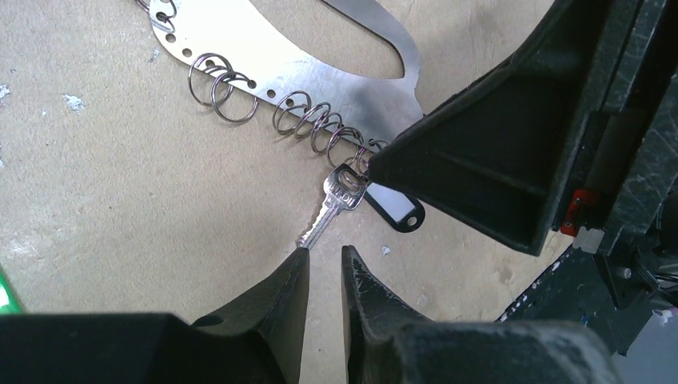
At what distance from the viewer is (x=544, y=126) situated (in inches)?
4.29

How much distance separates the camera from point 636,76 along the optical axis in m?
0.085

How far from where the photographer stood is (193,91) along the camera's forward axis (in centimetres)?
15.6

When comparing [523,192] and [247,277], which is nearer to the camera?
[523,192]

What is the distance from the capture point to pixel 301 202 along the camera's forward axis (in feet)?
0.590

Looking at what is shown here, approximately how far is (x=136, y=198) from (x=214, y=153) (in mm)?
38

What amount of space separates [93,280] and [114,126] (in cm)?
6.4

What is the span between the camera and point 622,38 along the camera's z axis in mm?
82

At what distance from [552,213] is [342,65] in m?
0.129

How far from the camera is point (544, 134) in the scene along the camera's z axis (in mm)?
110

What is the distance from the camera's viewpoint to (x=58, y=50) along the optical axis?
0.134 metres

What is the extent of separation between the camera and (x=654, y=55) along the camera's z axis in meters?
0.088

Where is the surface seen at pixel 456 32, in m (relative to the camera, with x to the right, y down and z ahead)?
(0.074, -0.107, 0.224)

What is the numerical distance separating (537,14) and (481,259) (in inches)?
7.50

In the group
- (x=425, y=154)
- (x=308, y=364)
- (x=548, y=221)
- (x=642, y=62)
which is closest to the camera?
(x=642, y=62)

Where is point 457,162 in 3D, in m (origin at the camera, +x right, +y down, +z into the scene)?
(0.042, -0.012, 0.128)

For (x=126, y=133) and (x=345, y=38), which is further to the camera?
(x=345, y=38)

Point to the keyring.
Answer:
(265,64)
